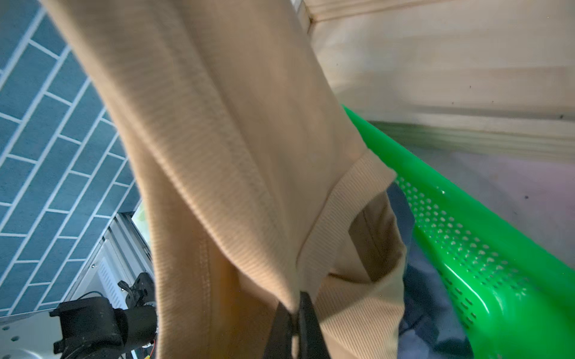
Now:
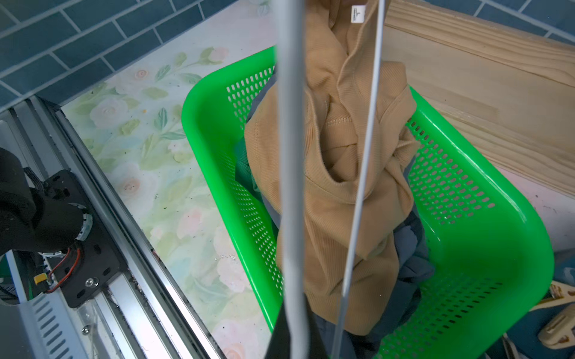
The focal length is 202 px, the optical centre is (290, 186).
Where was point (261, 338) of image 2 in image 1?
out of view
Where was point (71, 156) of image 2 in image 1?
[144, 258]
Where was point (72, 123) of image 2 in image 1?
[139, 229]
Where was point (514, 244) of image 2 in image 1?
out of view
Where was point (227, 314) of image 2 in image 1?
out of view
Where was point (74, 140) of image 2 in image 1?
[143, 243]
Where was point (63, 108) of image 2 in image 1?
[134, 215]
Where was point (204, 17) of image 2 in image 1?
hidden
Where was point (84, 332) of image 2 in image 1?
out of view
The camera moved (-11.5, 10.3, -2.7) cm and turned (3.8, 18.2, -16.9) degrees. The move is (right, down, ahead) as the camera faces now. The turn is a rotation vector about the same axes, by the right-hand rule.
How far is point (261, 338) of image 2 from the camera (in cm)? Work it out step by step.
In image 1: out of view, so can't triangulate
Estimated depth ≈ 24.3 cm
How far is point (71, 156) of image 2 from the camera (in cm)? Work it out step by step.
In image 1: (144, 258)
Lens distortion: small
Without the rotation = (144, 258) rotated by (-3.8, -18.2, 16.9) degrees = (-22, 228)
Shift in x = -22 − 71 = -93 px
Pixels from centre = -22 − 290 = -312 px
Depth = (focal length × move right − pixels from centre × move ahead) ÷ shift = (202 × (-11.5) − (-312) × (-2.7)) ÷ (-93) = (-2323 − 842.4) ÷ (-93) = -3165.4 ÷ (-93) = 34.0 cm
